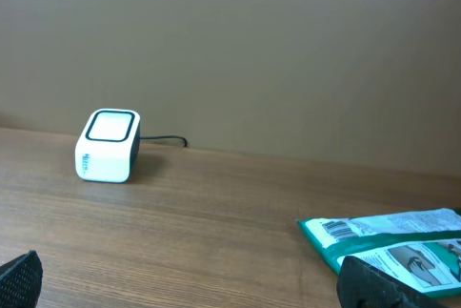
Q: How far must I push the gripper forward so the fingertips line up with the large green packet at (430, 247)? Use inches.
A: Approx. 8.5 in
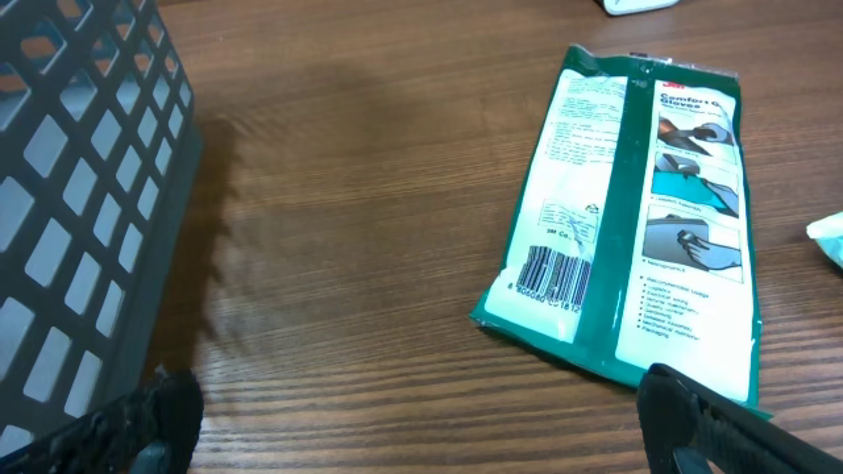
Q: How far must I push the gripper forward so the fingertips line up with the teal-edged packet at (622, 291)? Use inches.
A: Approx. 4.8 in
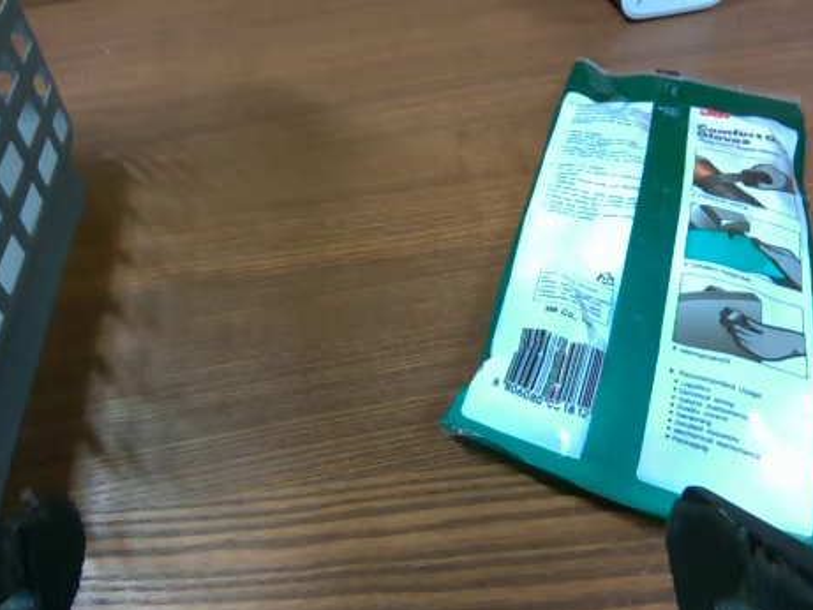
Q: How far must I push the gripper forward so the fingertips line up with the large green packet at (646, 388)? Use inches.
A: Approx. 4.8 in
